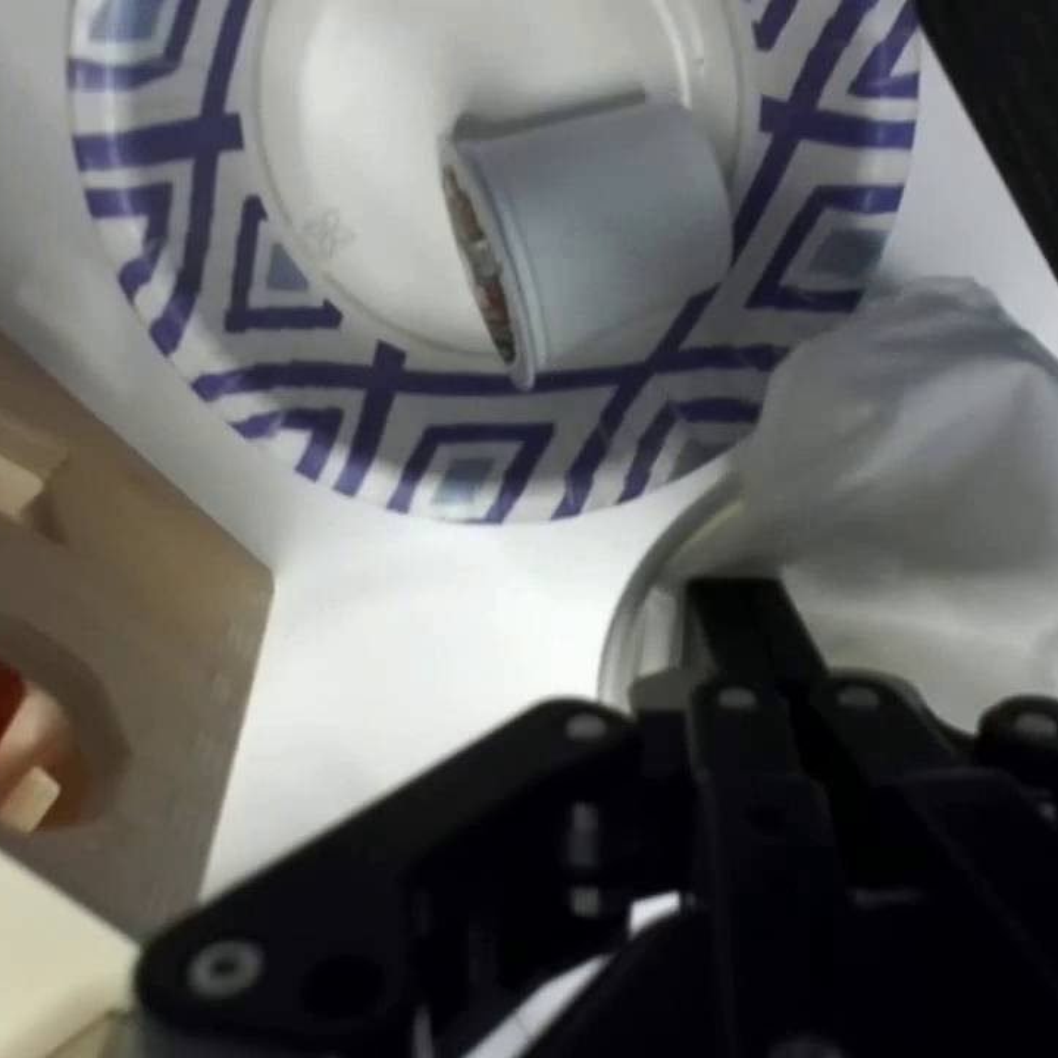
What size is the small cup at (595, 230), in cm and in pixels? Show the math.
True size ≈ 4.9 cm
Edge pixels: (467, 271), (725, 189)
Apparent size = √((725 - 467)² + (271 - 189)²) = 271 px
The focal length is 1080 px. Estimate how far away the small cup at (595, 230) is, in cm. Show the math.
Distance = focal length × true size / apparent size = 1080 × 4.9 / 271 = 19.5 cm
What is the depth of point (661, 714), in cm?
13.3
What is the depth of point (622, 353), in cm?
23.5
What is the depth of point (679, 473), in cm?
22.2
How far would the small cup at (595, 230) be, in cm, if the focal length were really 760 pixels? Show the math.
Distance = focal length × true size / apparent size = 760 × 4.9 / 271 = 13.7 cm
